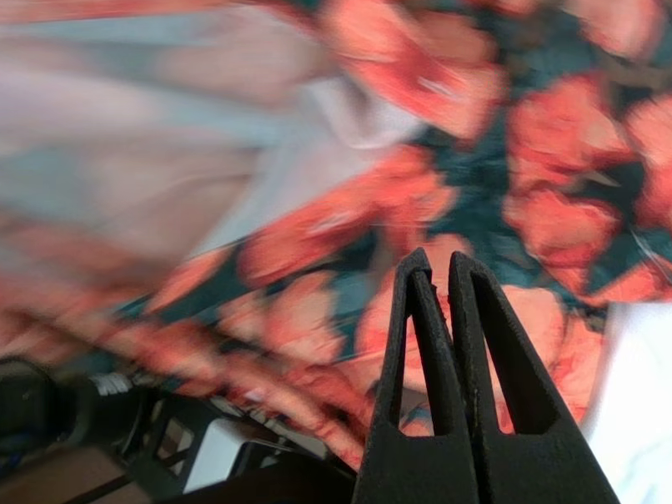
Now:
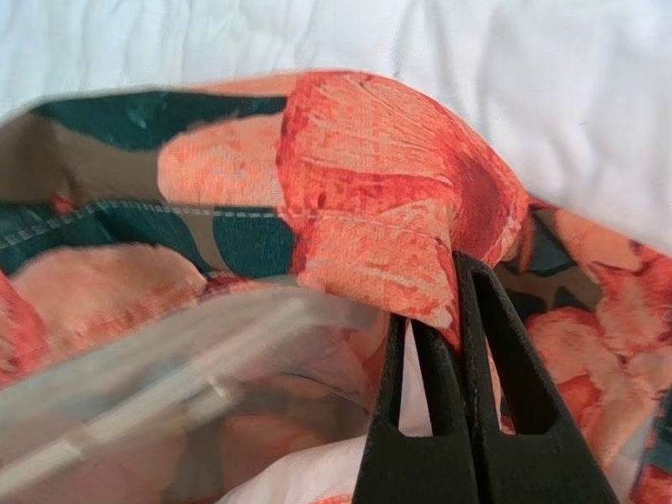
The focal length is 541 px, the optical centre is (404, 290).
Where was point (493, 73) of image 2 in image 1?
out of view
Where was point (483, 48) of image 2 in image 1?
out of view
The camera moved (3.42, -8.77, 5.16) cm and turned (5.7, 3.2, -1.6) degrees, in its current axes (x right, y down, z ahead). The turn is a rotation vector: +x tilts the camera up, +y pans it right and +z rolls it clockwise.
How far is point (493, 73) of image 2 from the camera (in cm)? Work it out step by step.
Match in image 1: out of view, so can't triangulate
Depth ≈ 25.0 cm
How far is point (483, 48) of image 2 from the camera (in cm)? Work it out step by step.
Match in image 1: out of view, so can't triangulate
Depth ≈ 25.0 cm
